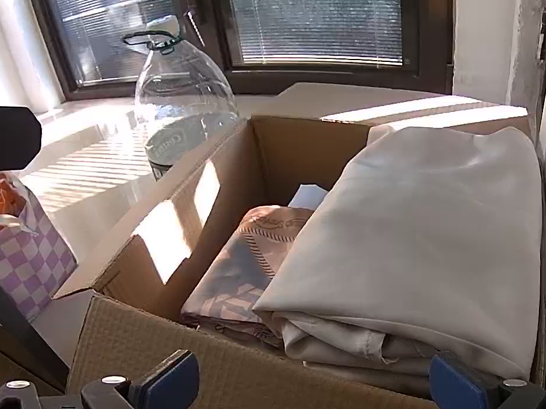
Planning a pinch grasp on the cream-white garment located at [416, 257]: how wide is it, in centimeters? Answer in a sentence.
The real-world width of the cream-white garment located at [416, 257] is close to 19 centimeters.
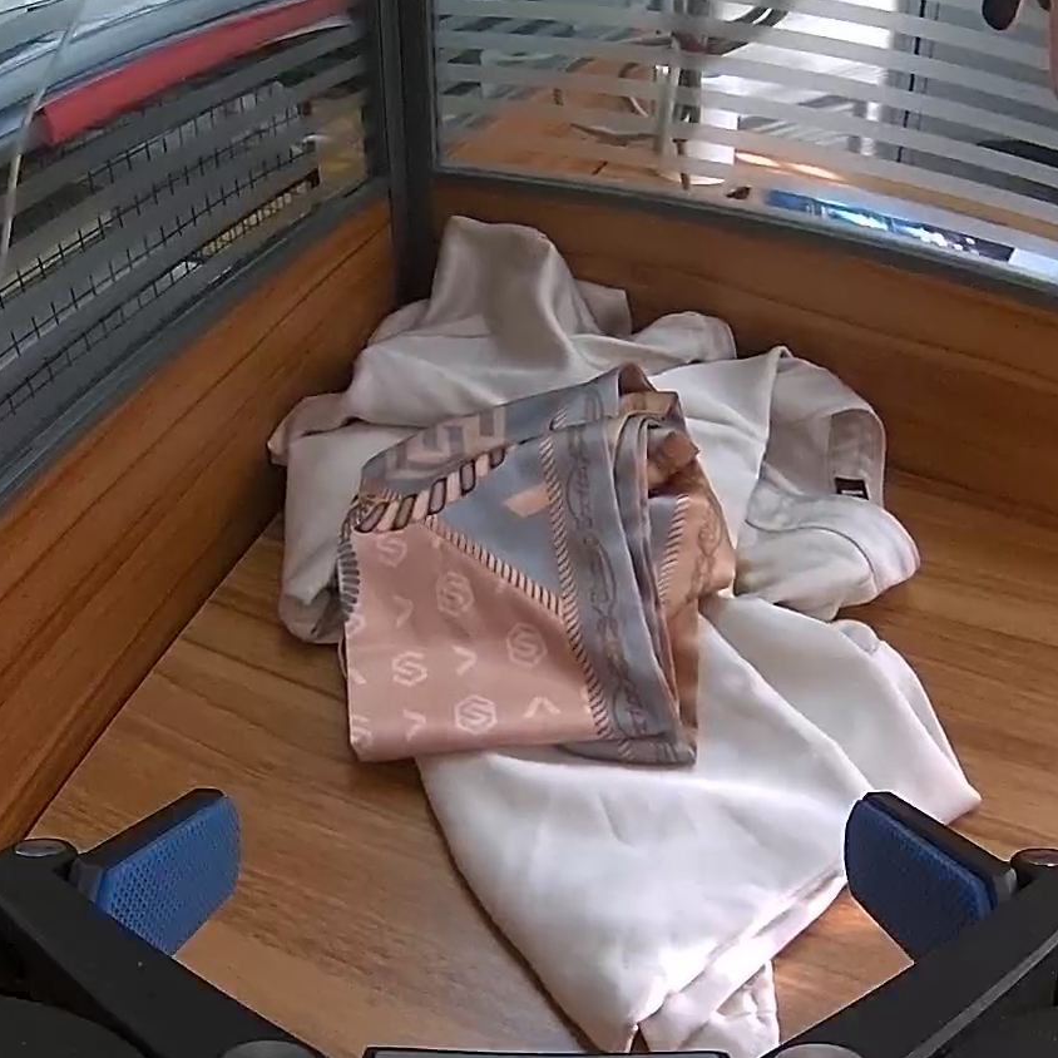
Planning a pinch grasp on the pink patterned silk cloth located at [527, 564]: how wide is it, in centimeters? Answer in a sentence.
The real-world width of the pink patterned silk cloth located at [527, 564] is close to 18 centimeters.
